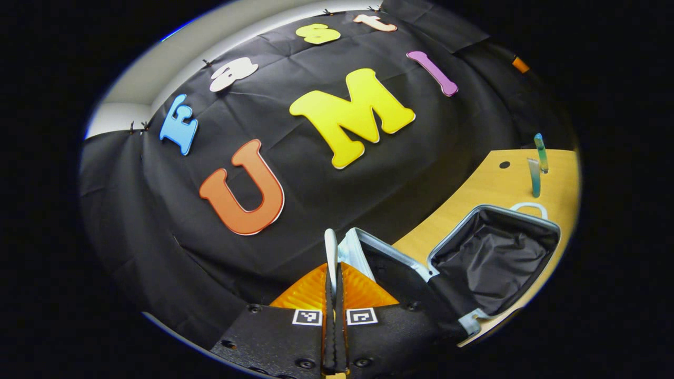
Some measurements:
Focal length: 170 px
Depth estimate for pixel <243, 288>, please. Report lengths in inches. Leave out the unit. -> 18.1
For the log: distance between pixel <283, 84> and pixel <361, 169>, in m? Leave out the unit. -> 0.412
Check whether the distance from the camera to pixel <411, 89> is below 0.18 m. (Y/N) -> N
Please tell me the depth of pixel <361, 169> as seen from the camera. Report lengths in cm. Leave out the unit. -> 45.3
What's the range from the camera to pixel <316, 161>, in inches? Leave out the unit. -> 17.7
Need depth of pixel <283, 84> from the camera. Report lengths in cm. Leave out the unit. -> 42.4
